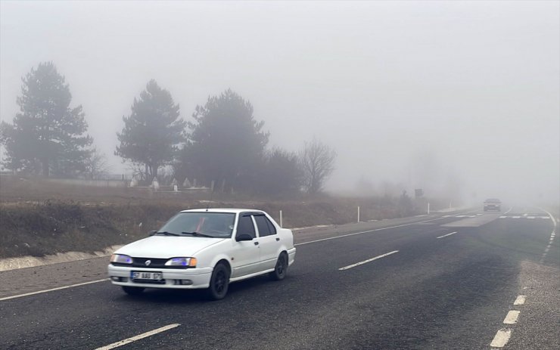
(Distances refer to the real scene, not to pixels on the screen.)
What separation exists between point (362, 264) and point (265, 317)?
702cm

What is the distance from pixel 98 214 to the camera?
70.1 ft

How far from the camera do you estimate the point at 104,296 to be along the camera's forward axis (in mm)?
9500

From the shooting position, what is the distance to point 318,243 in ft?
69.5

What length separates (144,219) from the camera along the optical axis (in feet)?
78.1

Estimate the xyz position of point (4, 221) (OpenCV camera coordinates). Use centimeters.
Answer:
(-853, 143, 1688)

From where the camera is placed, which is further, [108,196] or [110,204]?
[108,196]

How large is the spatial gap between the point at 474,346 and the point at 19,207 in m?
16.0

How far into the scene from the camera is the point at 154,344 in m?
6.31

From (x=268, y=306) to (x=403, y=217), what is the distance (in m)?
42.6

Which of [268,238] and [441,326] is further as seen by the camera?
[268,238]

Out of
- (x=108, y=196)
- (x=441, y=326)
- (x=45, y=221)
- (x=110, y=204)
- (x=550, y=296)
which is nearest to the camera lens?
(x=441, y=326)

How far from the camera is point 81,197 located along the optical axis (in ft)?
102

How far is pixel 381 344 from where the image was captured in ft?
21.5

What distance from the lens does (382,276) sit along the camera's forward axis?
12.5 m

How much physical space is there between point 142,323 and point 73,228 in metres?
12.7

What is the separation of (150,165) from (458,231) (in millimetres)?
37771

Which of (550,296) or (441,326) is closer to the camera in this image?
(441,326)

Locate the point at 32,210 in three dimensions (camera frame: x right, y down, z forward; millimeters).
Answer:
(-8295, 1194, 18266)

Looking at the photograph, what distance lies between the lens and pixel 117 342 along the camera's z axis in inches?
250

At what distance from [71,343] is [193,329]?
4.90ft

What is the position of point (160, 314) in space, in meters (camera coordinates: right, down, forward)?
(-1.75, 2.06, 7.99)

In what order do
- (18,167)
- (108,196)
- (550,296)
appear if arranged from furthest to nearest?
(18,167), (108,196), (550,296)
